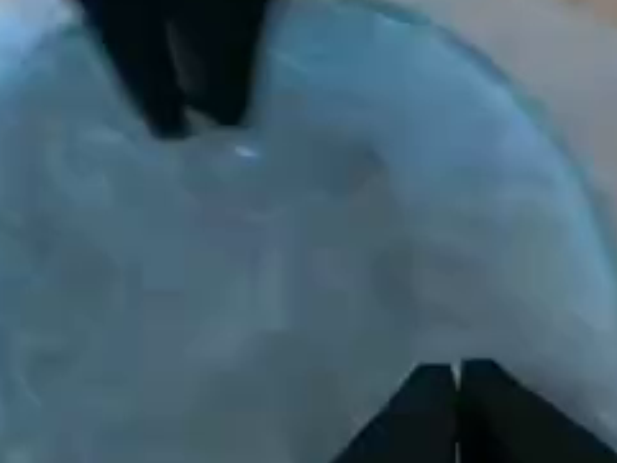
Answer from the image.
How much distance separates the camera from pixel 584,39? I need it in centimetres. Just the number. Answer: 20.0
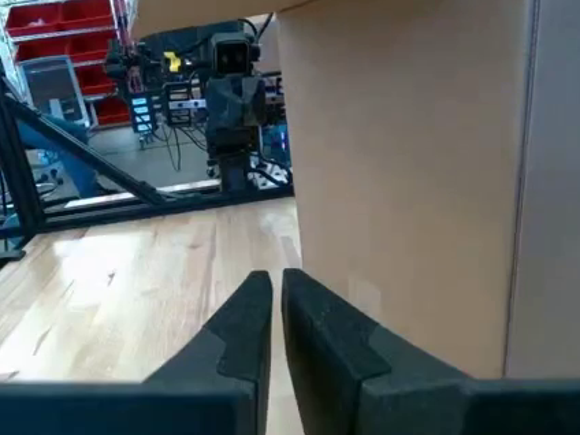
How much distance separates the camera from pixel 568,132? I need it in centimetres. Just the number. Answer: 16.5
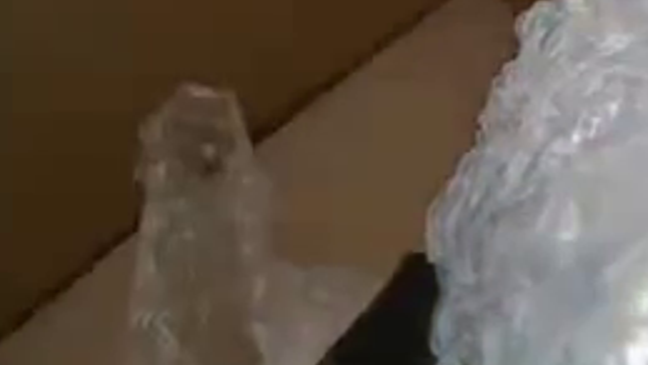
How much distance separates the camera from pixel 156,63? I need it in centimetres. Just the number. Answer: 23.8
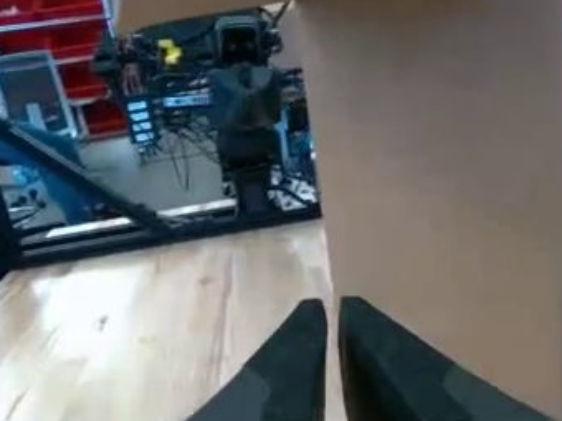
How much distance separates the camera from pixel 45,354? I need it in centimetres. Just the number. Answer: 49.4
